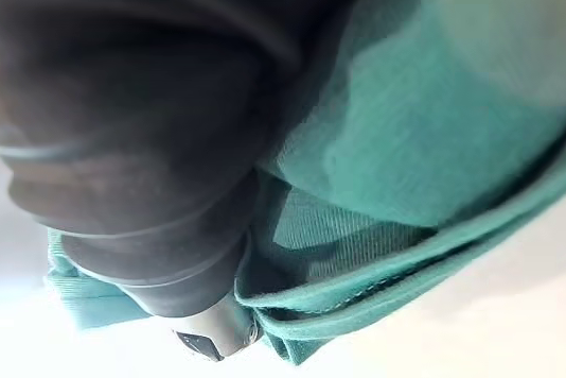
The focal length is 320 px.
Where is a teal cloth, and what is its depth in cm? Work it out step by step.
Position in the image: (446, 113)
Edge pixels: (342, 14), (503, 238)
Span in the image = sqrt((503 - 342)^2 + (238 - 14)^2) = 276 px
Actual span ≈ 4.3 cm
Depth = focal length * actual span / span in the image = 320 * 4.3 / 276 = 5.0 cm
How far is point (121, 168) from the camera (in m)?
0.042
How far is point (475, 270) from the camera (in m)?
0.054
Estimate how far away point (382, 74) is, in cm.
4.8
